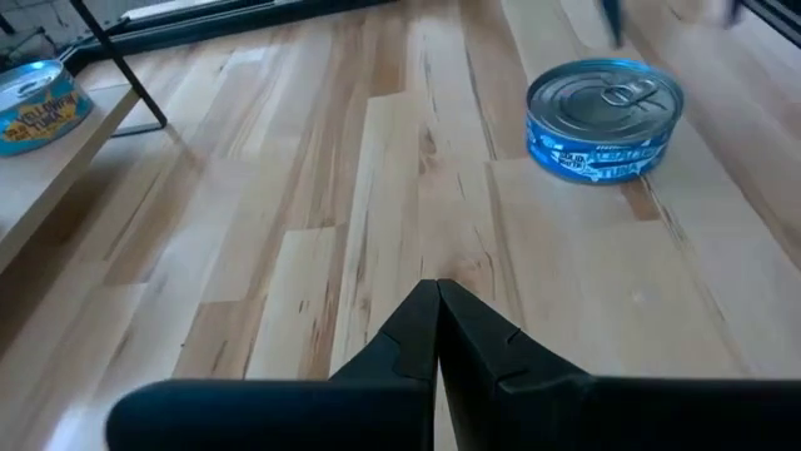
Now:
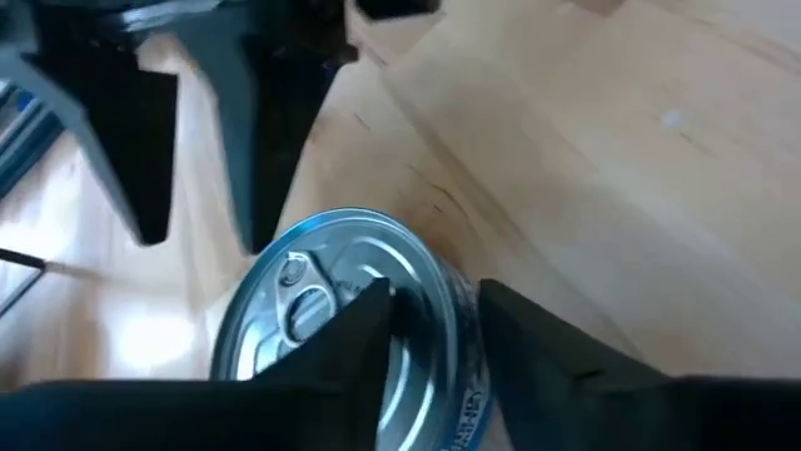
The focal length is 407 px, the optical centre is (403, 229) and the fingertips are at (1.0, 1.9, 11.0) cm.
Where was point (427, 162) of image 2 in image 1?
[487, 232]
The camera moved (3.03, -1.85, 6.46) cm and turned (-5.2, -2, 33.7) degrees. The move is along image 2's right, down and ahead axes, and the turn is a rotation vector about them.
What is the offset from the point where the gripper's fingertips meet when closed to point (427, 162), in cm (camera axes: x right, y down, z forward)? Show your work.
In image 1: (487, 232)
Lens distortion: small
Corrected for the turn = (487, 232) rotated by (5.2, 2, -33.7) degrees = (479, 145)
Disparity in x = 479 − 427 = 52 px
Pixels from centre = 479 − 403 = 76 px
Depth = (focal length × move right − pixels from centre × move ahead) ÷ disparity = (407 × 3.03 − 76 × 6.46) ÷ 52 = (1233.21 − 490.96) ÷ 52 = 742.25 ÷ 52 = 14.3 cm
Right of the camera = (x − centre x) × depth ÷ focal length = (427 − 403) × 14.3 ÷ 407 = 0.8 cm
Down from the camera = (y − centre y) × depth ÷ focal length = (162 − 229) × 14.3 ÷ 407 = -2.4 cm
Offset = (right, down, depth) − fingertips = (0.8, -2.4, 14.3) − (1.0, 1.9, 11.0) = (-0.2, -4.3, 3.3) cm
Is that point where the fingertips would close? no
